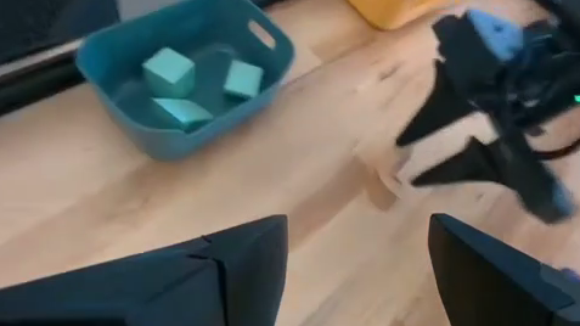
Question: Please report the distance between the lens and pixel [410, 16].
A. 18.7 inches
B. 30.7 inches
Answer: A

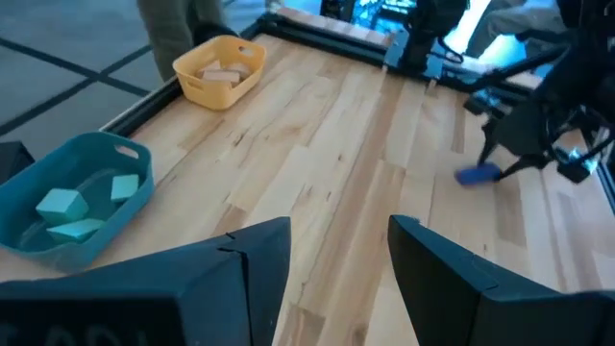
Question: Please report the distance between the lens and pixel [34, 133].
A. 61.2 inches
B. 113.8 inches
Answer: A

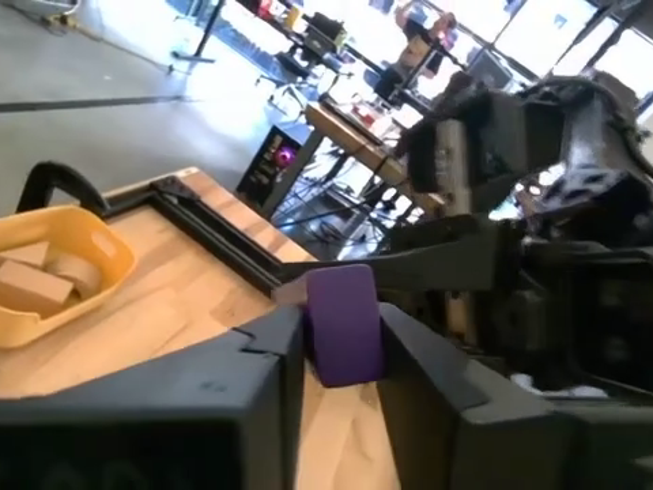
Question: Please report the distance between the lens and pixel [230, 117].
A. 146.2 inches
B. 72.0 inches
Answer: A

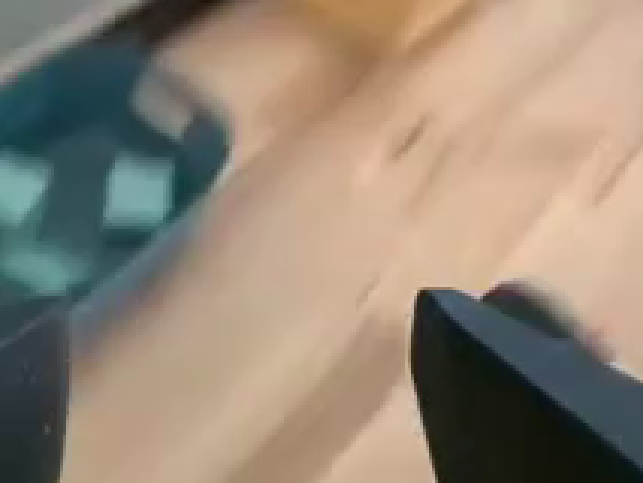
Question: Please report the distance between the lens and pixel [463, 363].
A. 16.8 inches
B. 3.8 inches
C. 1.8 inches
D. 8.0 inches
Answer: B

